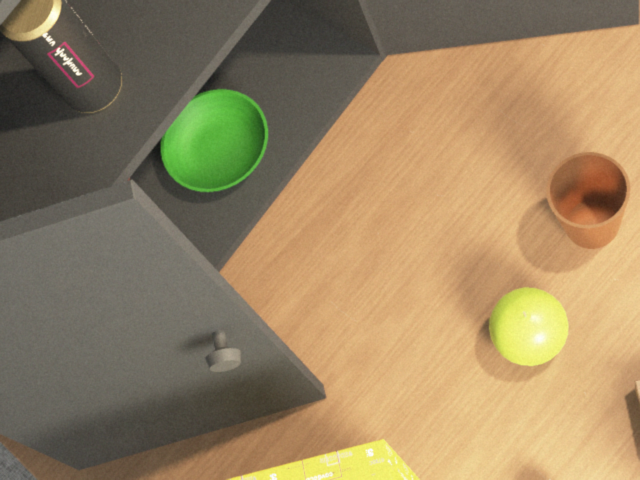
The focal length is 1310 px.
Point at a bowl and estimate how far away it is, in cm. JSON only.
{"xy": [215, 141], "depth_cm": 135.0}
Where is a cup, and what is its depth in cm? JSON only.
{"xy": [589, 198], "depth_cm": 124.7}
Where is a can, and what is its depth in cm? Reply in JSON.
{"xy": [64, 53], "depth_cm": 101.7}
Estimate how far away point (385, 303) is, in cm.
126.5
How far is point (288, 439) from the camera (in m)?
1.240
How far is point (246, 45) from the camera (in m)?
1.386
